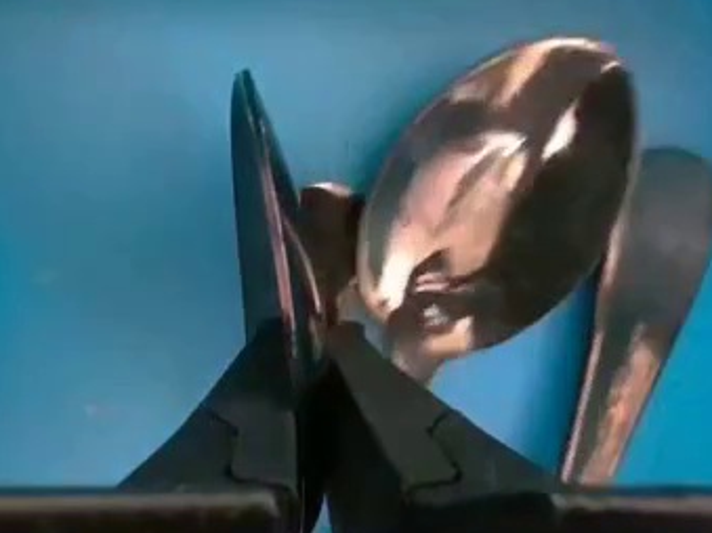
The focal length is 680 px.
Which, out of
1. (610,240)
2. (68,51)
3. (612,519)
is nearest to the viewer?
(612,519)

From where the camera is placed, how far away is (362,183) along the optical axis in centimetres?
12.1

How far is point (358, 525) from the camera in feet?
0.255

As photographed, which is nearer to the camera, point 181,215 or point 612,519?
point 612,519

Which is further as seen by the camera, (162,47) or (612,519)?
(162,47)

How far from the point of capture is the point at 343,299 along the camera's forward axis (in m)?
0.120

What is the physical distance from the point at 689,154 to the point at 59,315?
116 mm

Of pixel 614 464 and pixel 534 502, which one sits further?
pixel 614 464

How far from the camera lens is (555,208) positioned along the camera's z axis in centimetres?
12.2

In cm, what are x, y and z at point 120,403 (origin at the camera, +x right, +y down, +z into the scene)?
(-4.3, 2.5, 11.9)

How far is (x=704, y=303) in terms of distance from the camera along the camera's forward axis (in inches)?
5.50

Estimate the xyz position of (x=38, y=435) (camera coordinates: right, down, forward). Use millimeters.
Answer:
(-58, 31, 117)

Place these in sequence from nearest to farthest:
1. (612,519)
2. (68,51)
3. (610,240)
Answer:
(612,519) < (68,51) < (610,240)

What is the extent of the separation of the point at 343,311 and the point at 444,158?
3.1cm

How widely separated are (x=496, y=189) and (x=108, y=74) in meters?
0.068

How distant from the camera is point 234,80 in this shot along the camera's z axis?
113mm

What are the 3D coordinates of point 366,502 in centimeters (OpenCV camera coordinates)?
(0.1, 2.5, 7.4)

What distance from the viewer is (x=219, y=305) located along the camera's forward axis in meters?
0.120

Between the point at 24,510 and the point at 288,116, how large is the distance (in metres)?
0.092

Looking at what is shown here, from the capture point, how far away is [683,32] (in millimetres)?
128

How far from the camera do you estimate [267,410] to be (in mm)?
74

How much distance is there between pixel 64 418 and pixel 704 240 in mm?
120

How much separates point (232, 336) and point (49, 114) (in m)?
0.050
